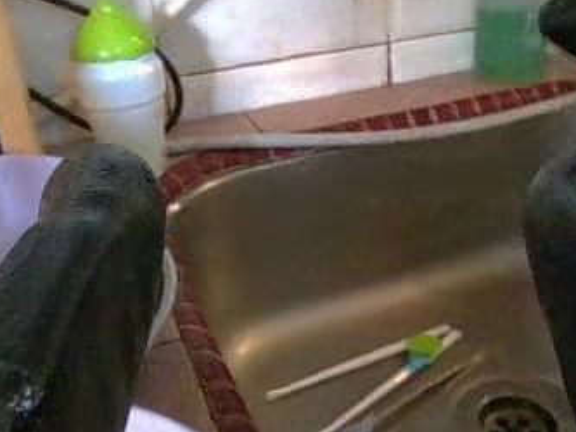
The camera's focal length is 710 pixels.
Depth to the spot at (192, 163), please.
1. 27.8 cm 2. 47.4 cm
2. 47.4 cm
Camera-wise, the spot at (268, 239) or the spot at (121, 68), which is closer?
1. the spot at (268, 239) 2. the spot at (121, 68)
2. the spot at (121, 68)
Quick one: the drain near (521, 422) nearer the lens than the spot at (170, 325)?
1. Yes 2. No
2. No
Need depth of the spot at (80, 12) from the camera.
1. 47.5 cm 2. 153.3 cm 3. 26.4 cm 4. 85.3 cm
1. 47.5 cm
From where this photo was taken, how far away is the spot at (403, 356)?
1. 33.3 cm 2. 52.0 cm 3. 81.2 cm
2. 52.0 cm
Distance, the spot at (403, 356) to the drain near (521, 422)?
1. 9.3 cm 2. 5.5 cm
1. 9.3 cm
